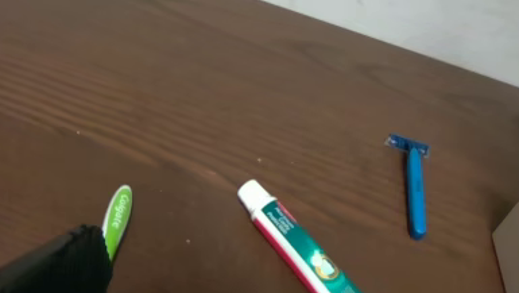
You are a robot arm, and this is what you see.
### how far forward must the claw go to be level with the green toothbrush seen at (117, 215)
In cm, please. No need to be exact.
13 centimeters along the approach axis.

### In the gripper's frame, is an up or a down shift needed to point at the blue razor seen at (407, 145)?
To aim directly at the blue razor seen at (407, 145), the end effector must shift, in its own frame, down.

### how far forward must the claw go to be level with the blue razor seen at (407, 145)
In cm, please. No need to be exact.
27 centimeters along the approach axis.

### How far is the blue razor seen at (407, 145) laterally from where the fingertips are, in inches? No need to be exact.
Maybe 4 inches to the right.

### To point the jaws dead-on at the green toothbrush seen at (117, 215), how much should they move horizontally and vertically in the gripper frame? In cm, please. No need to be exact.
The gripper should go 11 centimeters to the left and 11 centimeters down.

